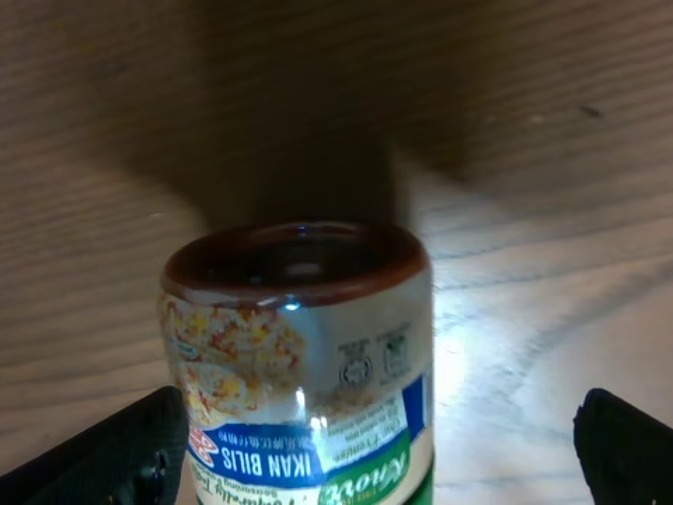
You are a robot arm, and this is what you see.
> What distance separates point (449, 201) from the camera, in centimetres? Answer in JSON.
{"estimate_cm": 14.0}
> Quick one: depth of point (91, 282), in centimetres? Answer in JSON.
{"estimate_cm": 16.1}
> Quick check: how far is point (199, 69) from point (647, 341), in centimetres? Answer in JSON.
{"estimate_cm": 16.9}
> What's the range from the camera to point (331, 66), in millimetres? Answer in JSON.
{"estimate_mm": 131}
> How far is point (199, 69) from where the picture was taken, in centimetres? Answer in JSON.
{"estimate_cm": 13.5}
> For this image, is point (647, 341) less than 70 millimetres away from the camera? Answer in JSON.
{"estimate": false}
